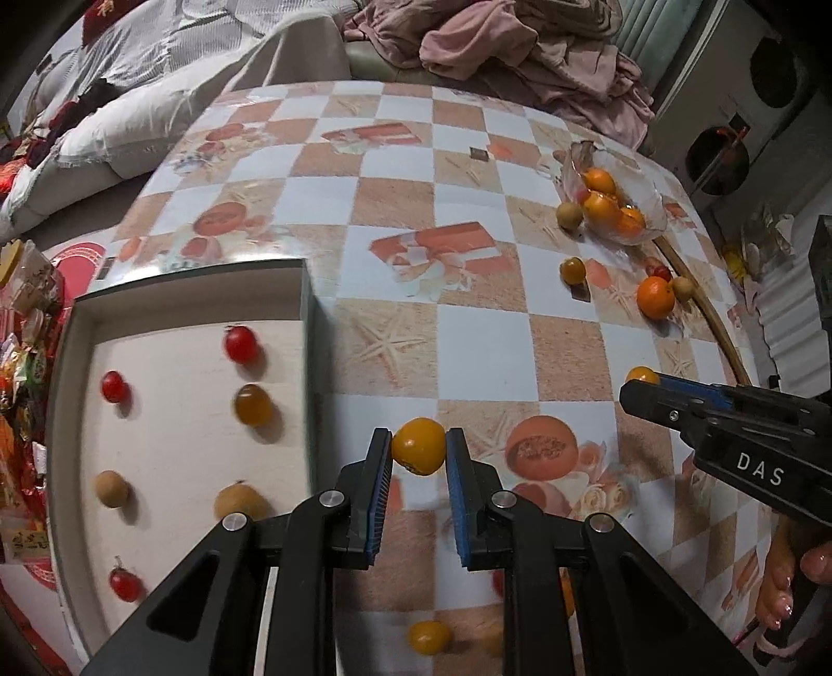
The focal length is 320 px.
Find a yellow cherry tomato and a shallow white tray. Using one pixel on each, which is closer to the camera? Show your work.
Yellow cherry tomato: pixel (417, 449), depth ≈ 11.2 cm
Shallow white tray: pixel (180, 444), depth ≈ 14.7 cm
Depths: 11.2 < 14.7
Closer to the camera: yellow cherry tomato
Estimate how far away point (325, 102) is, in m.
0.296
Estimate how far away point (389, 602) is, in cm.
13.8
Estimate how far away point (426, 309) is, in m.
0.205
